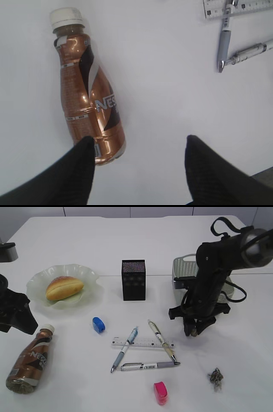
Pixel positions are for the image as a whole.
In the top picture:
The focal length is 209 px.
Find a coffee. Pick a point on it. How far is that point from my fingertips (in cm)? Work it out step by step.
Where the fingertips would meet: at (140, 150), depth: about 12.0 cm
Coffee: at (87, 91), depth: about 20.9 cm
Ahead = object depth - fingertip depth = 20.9 - 12.0 = 8.9 cm
Right of the fingertips: about -5.1 cm
Down from the fingertips: about -3.6 cm
Straight-line distance = sqrt(ahead^2 + right^2 + down^2) = sqrt(8.9^2 + (-5.1)^2 + (-3.6)^2) = 10.9 cm
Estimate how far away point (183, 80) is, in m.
0.284
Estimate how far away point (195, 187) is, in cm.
10.3
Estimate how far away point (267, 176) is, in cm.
33.5
